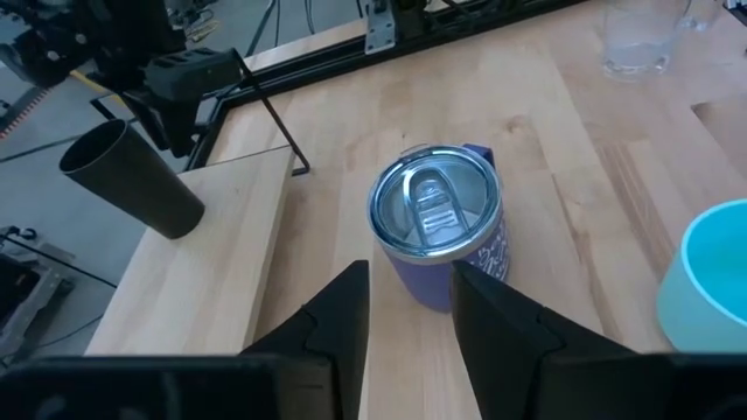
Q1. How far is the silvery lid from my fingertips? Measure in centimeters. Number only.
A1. 15.9

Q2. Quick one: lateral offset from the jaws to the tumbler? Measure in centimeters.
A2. left 25.5

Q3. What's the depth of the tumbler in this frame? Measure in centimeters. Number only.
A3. 37.0

